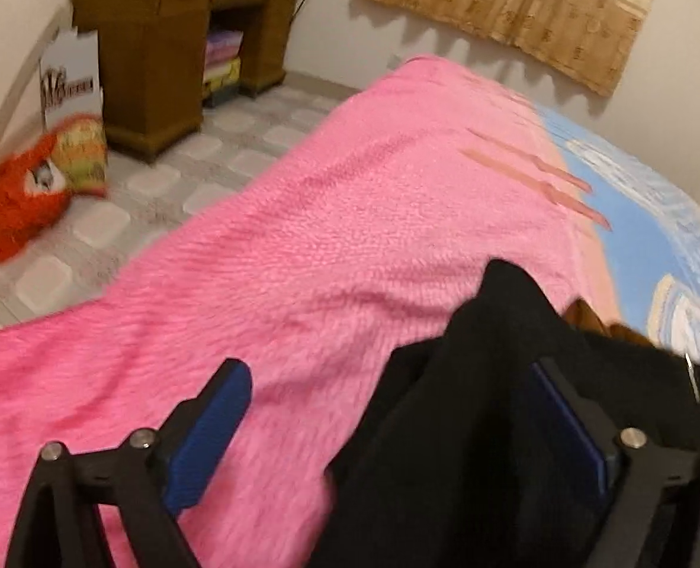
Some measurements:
Input: Let me know the depth of pixel [273, 557]. I need it in centimeters.
Output: 12.9
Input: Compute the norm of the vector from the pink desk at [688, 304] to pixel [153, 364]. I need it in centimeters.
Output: Can't see any pink desk
Input: Report the depth value at pixel [392, 338]. I need it in centimeters.
Output: 22.3
Input: Which is further into the scene, the brown wooden desk or pixel [573, 57]?
Output: pixel [573, 57]
